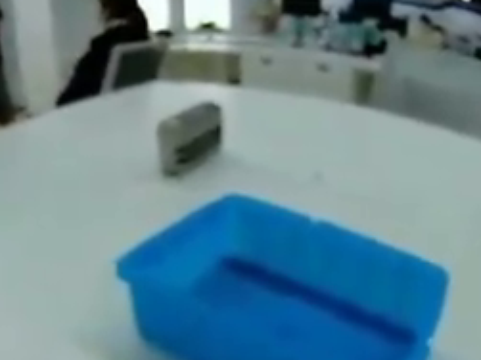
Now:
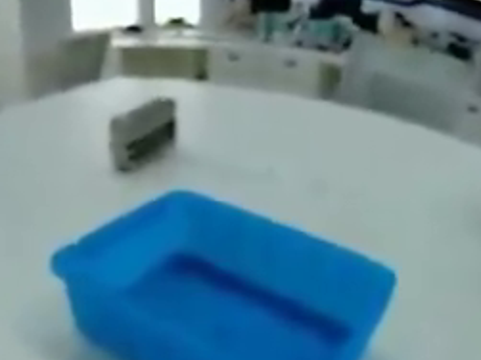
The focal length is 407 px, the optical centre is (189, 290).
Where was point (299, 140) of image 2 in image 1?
[341, 146]
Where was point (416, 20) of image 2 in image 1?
[445, 23]
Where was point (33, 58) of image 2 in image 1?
[65, 62]
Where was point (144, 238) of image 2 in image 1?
[203, 240]
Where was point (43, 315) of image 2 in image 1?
[100, 315]
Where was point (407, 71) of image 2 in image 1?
[440, 76]
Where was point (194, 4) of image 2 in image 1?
[224, 9]
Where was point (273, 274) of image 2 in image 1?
[330, 278]
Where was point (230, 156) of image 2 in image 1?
[276, 160]
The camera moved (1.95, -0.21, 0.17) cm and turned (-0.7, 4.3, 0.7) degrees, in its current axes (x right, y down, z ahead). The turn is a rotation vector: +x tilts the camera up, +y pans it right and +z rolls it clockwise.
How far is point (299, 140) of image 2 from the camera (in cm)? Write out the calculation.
In image 1: (341, 146)
Lens distortion: too large to triangulate
Estimated depth ≈ 59.0 cm
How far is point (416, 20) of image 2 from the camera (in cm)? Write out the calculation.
In image 1: (445, 23)
Lens distortion: too large to triangulate
Estimated depth ≈ 356.1 cm
